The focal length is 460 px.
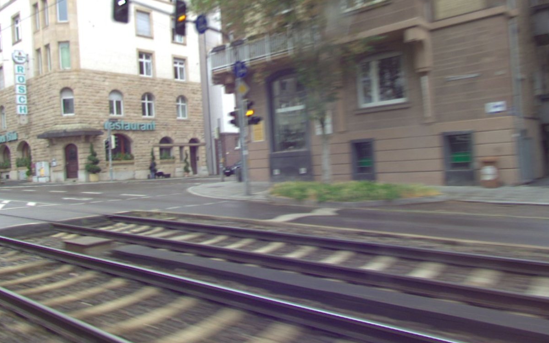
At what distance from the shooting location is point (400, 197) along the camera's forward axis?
40.1 ft

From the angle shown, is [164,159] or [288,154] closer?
[288,154]

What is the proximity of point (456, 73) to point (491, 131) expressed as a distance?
6.90 ft

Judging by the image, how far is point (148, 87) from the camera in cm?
3872

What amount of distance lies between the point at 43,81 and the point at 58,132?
13.7 ft

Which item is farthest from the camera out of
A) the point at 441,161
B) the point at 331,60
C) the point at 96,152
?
the point at 96,152

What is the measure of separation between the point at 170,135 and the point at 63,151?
945 cm

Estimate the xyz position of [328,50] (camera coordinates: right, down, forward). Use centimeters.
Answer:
(162, -360, 1418)

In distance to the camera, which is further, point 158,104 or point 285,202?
point 158,104

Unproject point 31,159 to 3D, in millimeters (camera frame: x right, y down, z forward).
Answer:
(-18215, -864, 32517)

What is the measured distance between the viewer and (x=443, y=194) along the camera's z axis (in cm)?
1249

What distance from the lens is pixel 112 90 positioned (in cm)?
3361

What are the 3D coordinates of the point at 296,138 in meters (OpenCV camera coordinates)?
(0.91, -1.41, 20.23)

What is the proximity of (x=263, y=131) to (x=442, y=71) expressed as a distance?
7604 mm

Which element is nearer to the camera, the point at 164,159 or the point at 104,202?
the point at 104,202

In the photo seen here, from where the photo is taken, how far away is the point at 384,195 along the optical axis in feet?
40.6

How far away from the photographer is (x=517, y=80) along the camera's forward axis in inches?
588

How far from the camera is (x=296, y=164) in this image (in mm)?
18908

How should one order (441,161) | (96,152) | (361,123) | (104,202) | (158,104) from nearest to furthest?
(104,202) → (441,161) → (361,123) → (96,152) → (158,104)

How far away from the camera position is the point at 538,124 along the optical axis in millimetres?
17403

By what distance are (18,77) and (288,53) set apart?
24.2 m

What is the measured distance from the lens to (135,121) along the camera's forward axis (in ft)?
114

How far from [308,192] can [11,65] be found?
3235 centimetres
